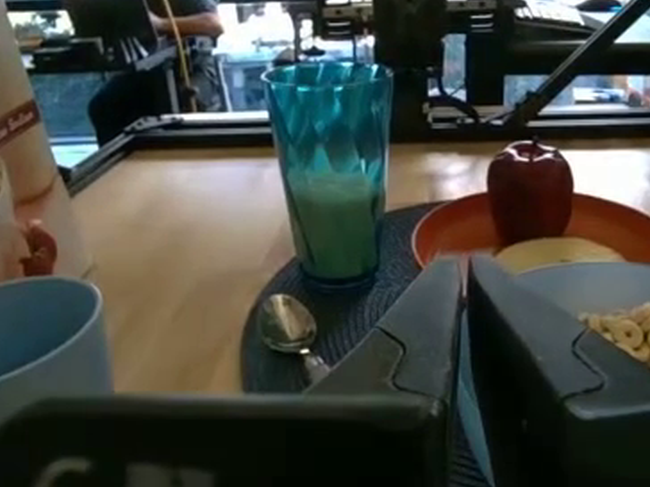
gripper aperture needed for the close red apple at pixel column 529, row 170?
1) 6.6 cm
2) 14.2 cm
-> 1
